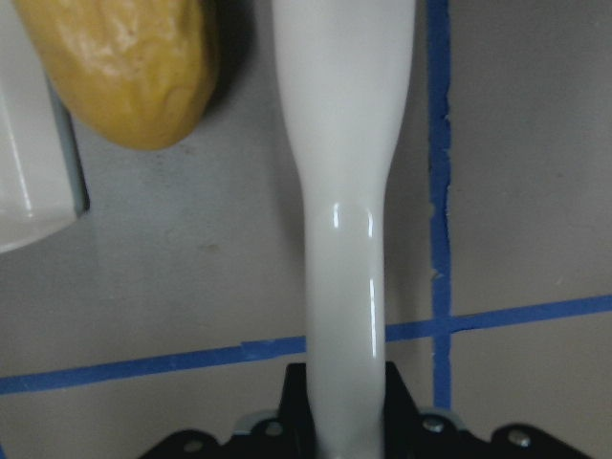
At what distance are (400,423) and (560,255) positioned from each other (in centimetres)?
14.4

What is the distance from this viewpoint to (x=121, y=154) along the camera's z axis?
0.18 metres

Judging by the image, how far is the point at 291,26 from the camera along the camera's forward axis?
12.7 cm

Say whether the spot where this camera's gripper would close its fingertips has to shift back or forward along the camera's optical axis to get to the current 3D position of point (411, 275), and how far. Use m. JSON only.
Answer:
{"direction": "forward", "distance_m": 0.055}

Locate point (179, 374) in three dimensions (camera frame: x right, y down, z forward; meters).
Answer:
(-0.066, 0.074, 0.220)

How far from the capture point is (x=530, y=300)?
224 millimetres

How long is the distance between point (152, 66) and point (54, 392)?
175 millimetres

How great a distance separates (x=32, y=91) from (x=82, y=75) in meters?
0.06

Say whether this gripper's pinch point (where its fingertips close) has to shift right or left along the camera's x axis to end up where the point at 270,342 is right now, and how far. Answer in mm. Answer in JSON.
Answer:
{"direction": "left", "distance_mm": 31}

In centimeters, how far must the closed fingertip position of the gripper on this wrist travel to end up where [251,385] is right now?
8.1

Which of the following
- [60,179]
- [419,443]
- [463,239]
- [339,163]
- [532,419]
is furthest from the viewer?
[532,419]

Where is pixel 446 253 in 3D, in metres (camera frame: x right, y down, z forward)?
(0.065, 0.013, 0.212)

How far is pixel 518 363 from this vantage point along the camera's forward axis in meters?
0.24

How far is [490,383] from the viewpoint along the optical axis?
238 millimetres

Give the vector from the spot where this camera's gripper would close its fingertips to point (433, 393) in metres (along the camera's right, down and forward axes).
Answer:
(0.055, 0.030, 0.078)

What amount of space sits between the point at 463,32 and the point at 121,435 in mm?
252

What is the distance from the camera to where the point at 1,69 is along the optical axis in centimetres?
16.9

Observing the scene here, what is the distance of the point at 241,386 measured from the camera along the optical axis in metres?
0.23

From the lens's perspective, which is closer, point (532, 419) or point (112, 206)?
point (112, 206)

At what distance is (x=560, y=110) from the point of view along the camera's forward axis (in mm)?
195

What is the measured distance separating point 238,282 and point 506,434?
5.20 inches

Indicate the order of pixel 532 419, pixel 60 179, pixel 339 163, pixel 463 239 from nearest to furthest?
pixel 339 163, pixel 60 179, pixel 463 239, pixel 532 419

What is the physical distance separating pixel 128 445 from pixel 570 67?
11.03 inches

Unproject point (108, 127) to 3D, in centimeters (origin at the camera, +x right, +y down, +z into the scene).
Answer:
(-6.6, -3.2, 14.3)

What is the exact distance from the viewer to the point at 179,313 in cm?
21.0

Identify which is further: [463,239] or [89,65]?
[463,239]
